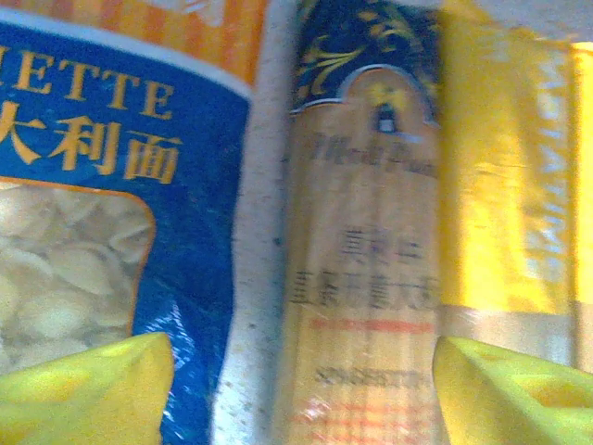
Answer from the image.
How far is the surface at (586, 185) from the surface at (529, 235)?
Approx. 0.057 metres.

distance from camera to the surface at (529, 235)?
Approx. 0.171 metres.

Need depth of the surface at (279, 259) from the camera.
Approx. 0.169 metres.

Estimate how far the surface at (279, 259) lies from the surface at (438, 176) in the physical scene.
Approx. 0.086 metres.

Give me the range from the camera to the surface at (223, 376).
Approx. 0.158 metres.

